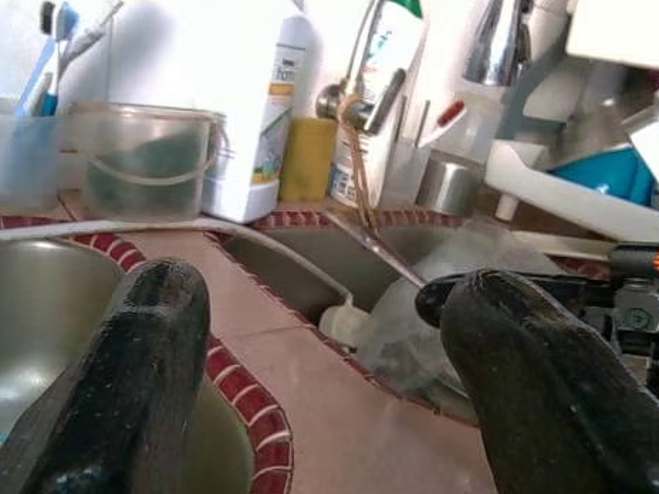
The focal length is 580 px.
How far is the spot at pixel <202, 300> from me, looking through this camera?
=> 9.7 cm or so.
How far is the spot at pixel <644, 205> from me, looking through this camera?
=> 72.4 cm or so.
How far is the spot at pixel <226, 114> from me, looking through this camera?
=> 50.2 cm or so.
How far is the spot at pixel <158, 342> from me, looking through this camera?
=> 7.0 cm or so.
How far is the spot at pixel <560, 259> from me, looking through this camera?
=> 67.7 cm or so.
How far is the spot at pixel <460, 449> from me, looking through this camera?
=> 28.8 cm or so.
